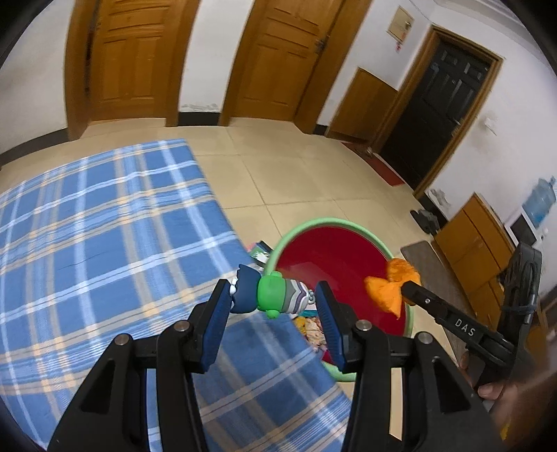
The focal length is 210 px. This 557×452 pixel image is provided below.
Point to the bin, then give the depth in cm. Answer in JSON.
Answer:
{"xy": [296, 231], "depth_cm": 31.1}

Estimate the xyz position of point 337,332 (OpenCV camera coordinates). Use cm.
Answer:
(2.4, 4.0, 7.5)

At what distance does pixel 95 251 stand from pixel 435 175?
2.507 metres

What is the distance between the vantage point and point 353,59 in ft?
4.779

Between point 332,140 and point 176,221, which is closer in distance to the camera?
point 176,221

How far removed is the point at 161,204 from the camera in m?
0.239

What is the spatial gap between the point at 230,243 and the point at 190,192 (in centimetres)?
9.6

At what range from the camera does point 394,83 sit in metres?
1.777

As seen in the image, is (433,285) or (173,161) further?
(433,285)

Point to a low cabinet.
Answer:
(477,240)

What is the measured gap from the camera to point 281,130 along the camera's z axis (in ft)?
6.191

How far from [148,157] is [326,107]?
6.782 feet

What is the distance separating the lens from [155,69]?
1128 mm

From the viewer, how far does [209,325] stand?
7.6 cm

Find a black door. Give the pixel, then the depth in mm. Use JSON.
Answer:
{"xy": [439, 108], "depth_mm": 1586}

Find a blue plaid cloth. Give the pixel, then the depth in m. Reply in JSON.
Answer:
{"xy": [104, 243], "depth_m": 0.180}

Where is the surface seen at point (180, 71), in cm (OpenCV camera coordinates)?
(-68.8, -113.5, 110.1)

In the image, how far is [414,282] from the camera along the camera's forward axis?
194 mm

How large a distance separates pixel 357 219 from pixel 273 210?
0.578 metres

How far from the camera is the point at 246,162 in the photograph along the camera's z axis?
136.1 cm

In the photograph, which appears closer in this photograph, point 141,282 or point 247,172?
point 141,282
